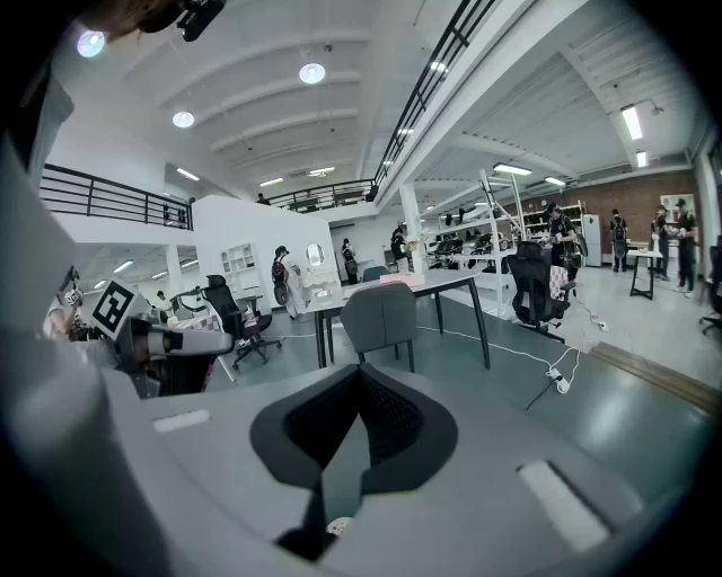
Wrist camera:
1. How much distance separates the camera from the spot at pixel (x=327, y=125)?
I'd say 5.010 meters.
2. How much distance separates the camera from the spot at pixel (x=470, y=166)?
I'd say 3.121 meters.
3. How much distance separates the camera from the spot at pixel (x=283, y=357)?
I'd say 1.844 meters.
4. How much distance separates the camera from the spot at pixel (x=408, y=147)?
I'd say 2.449 meters.
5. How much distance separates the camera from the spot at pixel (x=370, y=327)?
I'd say 0.915 meters.
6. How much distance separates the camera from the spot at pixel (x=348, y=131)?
I'd say 5.488 meters.
